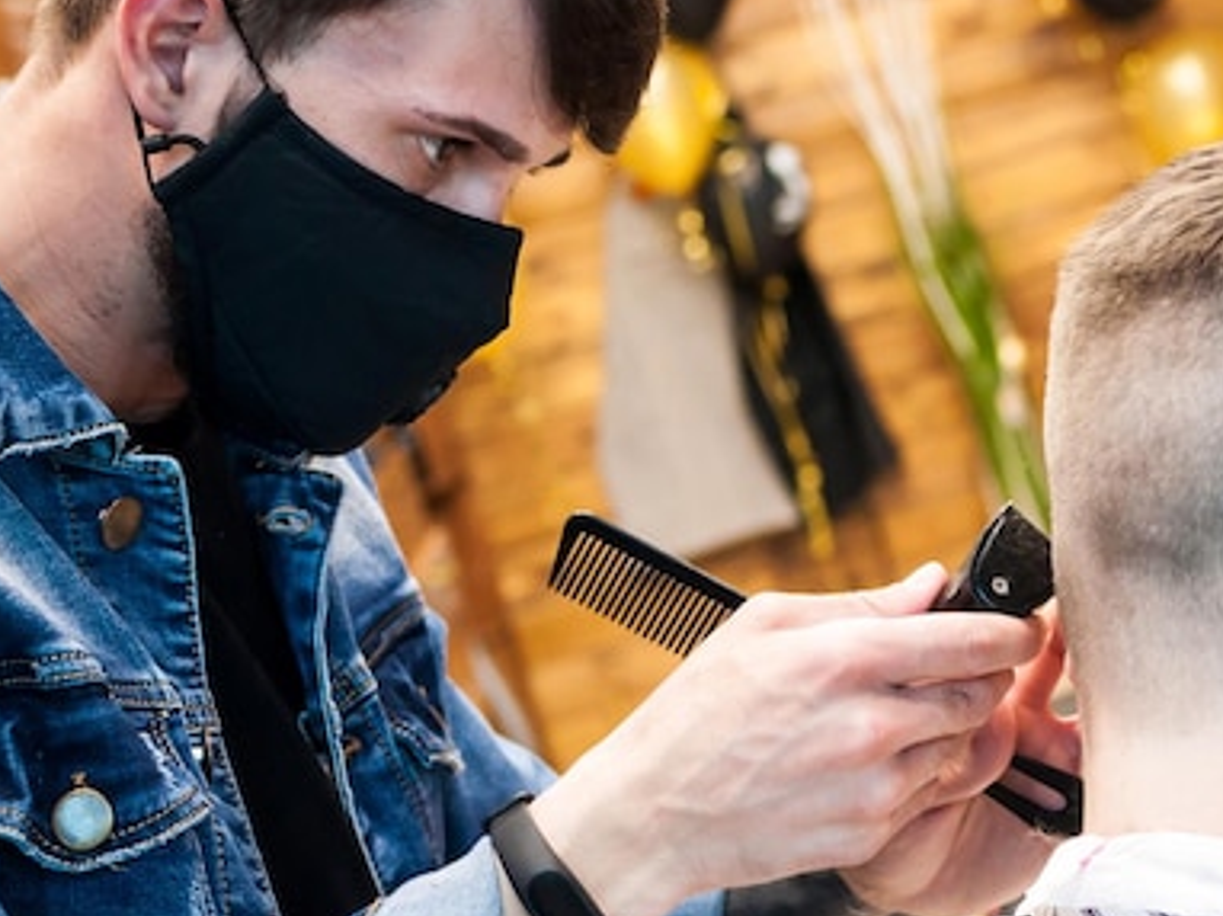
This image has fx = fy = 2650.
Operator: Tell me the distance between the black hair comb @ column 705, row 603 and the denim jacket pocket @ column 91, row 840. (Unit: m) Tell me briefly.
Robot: Looks like 0.215 meters.
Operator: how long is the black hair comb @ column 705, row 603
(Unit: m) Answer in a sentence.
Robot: I make the black hair comb @ column 705, row 603 about 0.191 meters.
